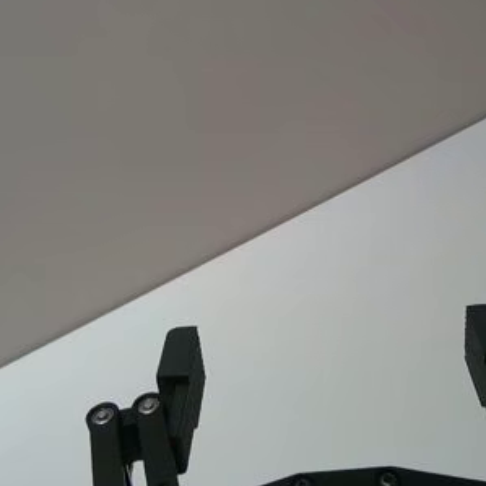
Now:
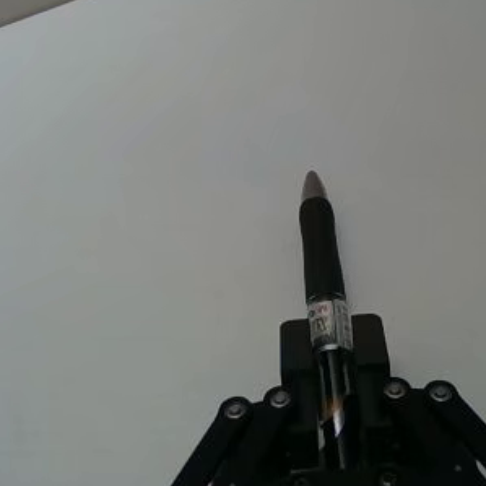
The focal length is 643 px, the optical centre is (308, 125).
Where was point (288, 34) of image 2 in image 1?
[480, 275]
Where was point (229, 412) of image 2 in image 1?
on the gripper
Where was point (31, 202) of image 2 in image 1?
[285, 466]
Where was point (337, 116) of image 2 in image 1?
out of view
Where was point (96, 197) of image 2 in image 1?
[343, 461]
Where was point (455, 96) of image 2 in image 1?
out of view
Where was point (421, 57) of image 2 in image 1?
out of view
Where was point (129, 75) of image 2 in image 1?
[342, 323]
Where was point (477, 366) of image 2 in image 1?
out of view
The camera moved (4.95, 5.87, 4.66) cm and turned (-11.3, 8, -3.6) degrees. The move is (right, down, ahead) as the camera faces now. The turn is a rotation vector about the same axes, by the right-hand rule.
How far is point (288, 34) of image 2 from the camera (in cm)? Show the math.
Match in image 1: (480, 275)
Lens distortion: small
Corrected for the turn = (480, 275) rotated by (11.3, -8, 3.6) degrees = (378, 150)
Disparity in y = 150 - 34 = 116 px
Pixels from centre = 150 - 125 = 25 px
Depth = (focal length * move down - pixels from centre * move ahead) / disparity = (643 * 5.87 - 25 * 4.66) / 116 = (3774.41 - 116.5) / 116 = 3657.91 / 116 = 31.5 cm
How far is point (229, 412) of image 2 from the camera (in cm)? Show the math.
Match in image 1: it moves with the camera, so can't triangulate
Depth by eye: about 14.6 cm
